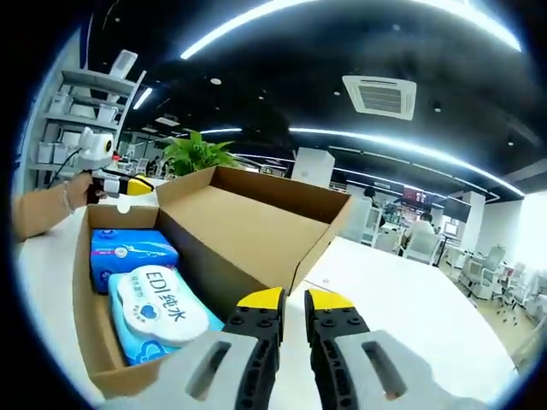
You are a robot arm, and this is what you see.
### How far does the camera sit from the point at (205, 203)? Round it.
0.3 metres

### Tell me: the point at (369, 125) or the point at (283, 218), which is nearer the camera?
the point at (283, 218)

### The point at (414, 120) is how far from the camera? Round it.
2.2 metres

### How far from the camera would you say the point at (318, 159) is? Round it.
5.8 metres

### what is distance of the point at (220, 329) to the camera
Round it.
0.1 metres

### Find the depth of the point at (263, 149). Round it.
5.2 metres

### How far is it from the point at (205, 203) over to the point at (369, 125)? Round it.
3.6 metres

